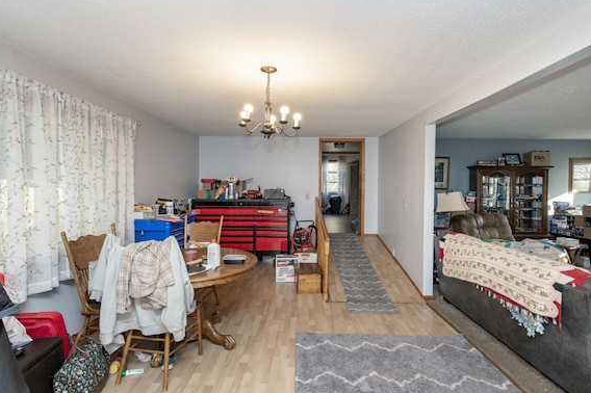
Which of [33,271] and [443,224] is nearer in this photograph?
[33,271]

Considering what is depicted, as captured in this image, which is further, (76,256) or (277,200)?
(277,200)

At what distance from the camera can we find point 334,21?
1.80m

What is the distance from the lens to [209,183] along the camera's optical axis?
6.28m

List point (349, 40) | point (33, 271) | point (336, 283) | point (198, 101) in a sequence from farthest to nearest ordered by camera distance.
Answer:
point (336, 283) > point (198, 101) > point (33, 271) > point (349, 40)

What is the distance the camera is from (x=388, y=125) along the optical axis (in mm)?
5137

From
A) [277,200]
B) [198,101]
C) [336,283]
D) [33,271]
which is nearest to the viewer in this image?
[33,271]

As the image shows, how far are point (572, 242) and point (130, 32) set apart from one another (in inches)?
244

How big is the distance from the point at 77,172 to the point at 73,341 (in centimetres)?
151

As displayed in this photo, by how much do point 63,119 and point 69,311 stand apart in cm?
173

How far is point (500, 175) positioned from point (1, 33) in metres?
7.26

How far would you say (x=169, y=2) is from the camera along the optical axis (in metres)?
1.64

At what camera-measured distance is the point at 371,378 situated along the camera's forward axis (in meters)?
2.37

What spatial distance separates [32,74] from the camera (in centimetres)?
247

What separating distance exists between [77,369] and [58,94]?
6.99 ft

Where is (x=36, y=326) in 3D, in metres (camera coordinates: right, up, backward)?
(-1.81, -0.91, -2.26)

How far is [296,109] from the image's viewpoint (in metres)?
4.06

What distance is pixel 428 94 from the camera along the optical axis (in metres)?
3.25

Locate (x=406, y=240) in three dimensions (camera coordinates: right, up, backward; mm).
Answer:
(1677, -664, -4720)

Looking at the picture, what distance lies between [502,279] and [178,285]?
2.59 m

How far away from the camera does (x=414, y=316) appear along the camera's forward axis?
348 cm

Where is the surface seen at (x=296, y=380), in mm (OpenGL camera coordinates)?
(7, -1366, -2364)

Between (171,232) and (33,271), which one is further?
(171,232)
